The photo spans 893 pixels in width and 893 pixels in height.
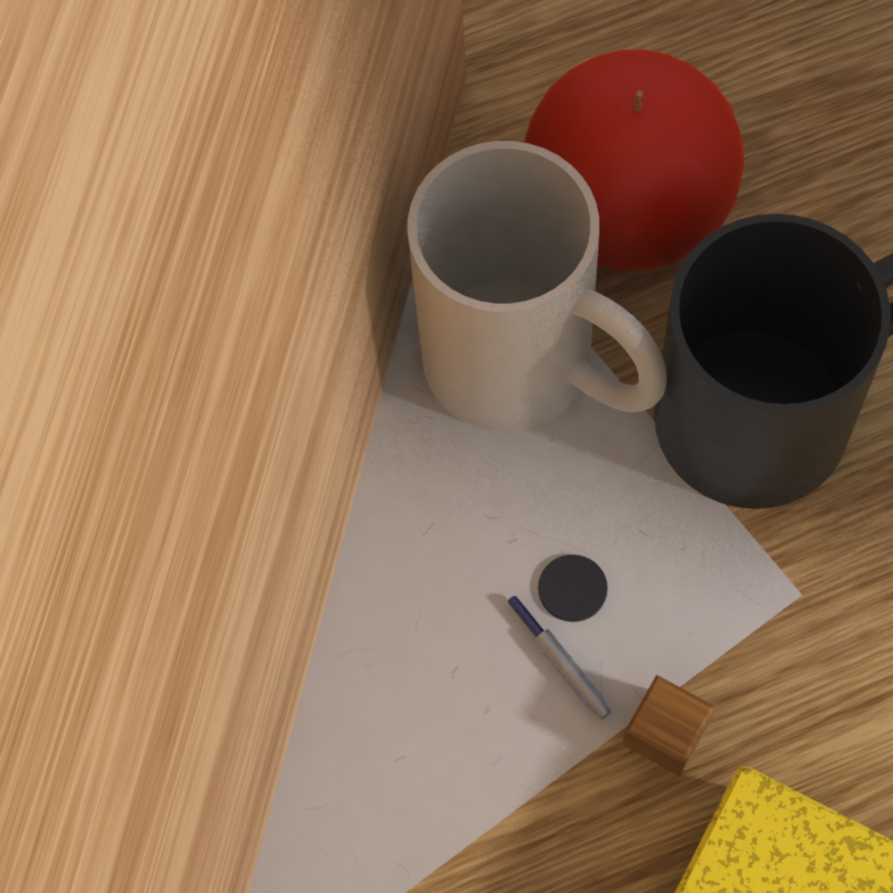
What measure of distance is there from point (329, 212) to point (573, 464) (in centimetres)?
19.6

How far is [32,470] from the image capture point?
0.39 metres

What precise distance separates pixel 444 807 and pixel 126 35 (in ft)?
1.33

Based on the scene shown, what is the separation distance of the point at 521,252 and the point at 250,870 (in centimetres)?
25.0

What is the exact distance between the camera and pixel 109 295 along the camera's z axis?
420 mm

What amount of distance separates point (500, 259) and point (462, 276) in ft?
0.05

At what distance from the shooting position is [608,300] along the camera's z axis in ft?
2.33

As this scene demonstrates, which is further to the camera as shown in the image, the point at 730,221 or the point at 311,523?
the point at 730,221

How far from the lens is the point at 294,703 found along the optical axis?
74.5 cm

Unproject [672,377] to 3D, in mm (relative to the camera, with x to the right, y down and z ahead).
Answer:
(79, -24, 724)

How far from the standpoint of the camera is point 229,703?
0.63 meters

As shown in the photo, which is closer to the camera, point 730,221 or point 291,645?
point 291,645

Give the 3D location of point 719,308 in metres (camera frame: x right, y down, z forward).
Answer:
(0.102, -0.052, 0.774)

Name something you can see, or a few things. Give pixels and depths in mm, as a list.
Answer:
- cube (668, 725): 724 mm
- coin (572, 588): 766 mm

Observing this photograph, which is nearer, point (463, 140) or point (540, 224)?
point (540, 224)

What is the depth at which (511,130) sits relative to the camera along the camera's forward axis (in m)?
0.84

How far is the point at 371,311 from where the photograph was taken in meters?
0.74

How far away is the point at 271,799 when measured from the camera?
0.74 meters
